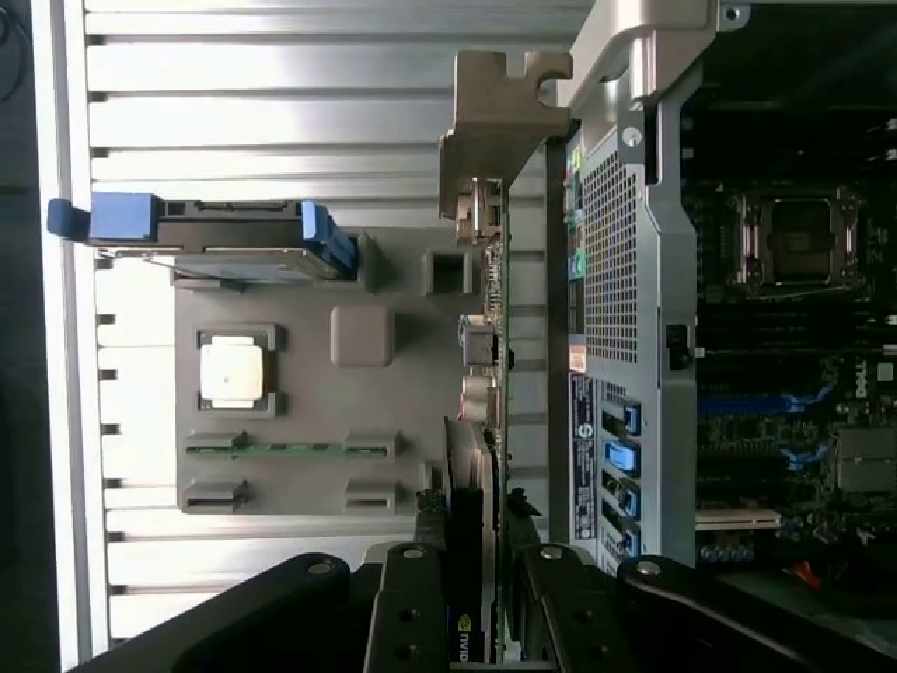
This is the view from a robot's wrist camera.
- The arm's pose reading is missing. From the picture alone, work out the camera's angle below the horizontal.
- about 89°
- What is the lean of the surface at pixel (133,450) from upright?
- about 90°
